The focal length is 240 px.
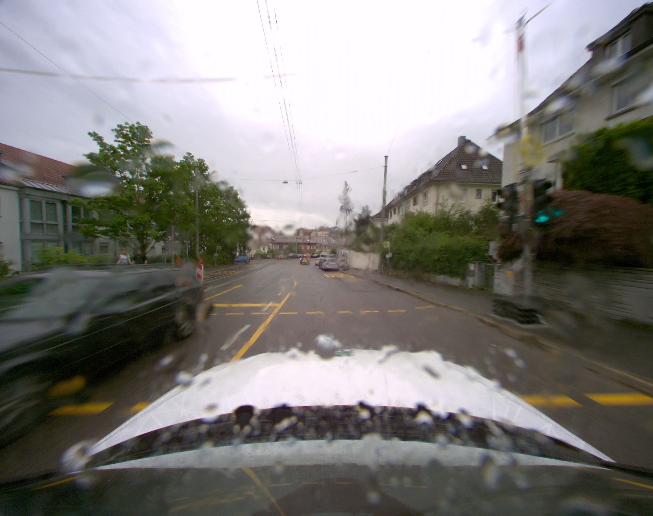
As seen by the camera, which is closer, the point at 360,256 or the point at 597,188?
the point at 597,188

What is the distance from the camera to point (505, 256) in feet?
23.2

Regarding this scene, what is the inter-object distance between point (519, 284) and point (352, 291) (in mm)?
6083

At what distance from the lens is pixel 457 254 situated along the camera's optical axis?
10825mm

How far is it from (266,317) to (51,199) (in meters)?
21.5

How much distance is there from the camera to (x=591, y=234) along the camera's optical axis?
506cm

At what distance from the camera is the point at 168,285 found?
14.7 ft

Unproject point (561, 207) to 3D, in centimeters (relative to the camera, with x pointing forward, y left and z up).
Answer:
(577, -546, 113)

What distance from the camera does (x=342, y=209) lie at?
151 feet

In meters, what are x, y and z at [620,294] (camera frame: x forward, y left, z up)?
(5.12, -6.07, -0.79)

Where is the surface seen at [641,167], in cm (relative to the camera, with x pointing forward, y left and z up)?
(580, -737, 209)

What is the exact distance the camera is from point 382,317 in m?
6.32

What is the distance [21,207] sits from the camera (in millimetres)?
15798

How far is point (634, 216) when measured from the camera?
16.9 feet

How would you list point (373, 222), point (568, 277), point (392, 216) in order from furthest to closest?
point (373, 222) → point (392, 216) → point (568, 277)

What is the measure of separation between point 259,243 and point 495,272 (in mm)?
77113

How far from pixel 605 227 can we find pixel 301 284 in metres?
12.3

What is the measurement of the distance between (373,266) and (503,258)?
17.9 metres

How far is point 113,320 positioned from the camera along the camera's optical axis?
10.3ft

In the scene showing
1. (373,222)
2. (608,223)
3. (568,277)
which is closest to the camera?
(608,223)

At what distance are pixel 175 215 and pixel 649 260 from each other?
27.1 meters

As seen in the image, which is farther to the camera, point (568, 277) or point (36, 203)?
point (36, 203)

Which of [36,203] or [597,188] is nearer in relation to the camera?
[597,188]
